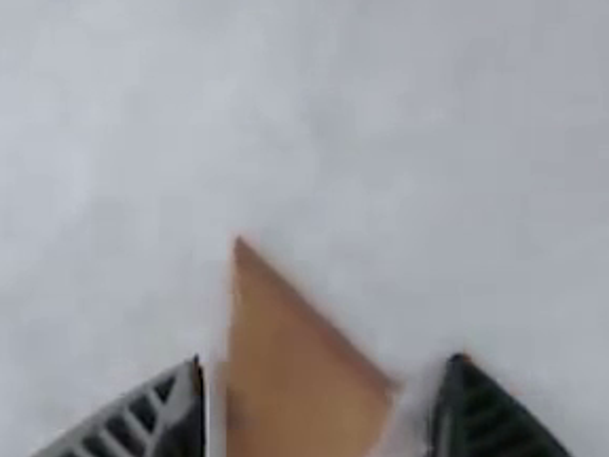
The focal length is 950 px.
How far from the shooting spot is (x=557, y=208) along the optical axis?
0.366 ft

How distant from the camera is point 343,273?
4.57 inches

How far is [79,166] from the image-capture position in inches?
4.42

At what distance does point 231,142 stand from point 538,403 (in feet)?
0.167

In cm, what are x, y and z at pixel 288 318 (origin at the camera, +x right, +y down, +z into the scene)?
(-0.2, 1.1, 11.8)

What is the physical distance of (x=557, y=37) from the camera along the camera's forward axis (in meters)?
0.104

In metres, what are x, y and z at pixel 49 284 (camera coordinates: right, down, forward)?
(-0.032, 0.007, 0.119)

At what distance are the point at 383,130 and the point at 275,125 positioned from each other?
0.040 ft

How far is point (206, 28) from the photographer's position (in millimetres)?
105

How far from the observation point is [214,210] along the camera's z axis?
0.114m

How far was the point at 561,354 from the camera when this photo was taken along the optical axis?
11.9 cm

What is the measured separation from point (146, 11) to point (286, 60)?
0.054ft

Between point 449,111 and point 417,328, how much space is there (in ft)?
0.091

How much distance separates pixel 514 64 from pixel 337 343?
40 millimetres

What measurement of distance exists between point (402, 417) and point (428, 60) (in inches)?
1.83

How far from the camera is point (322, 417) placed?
121mm

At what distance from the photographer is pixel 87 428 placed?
106 millimetres

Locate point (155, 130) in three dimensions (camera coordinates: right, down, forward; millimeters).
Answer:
(-17, -11, 110)
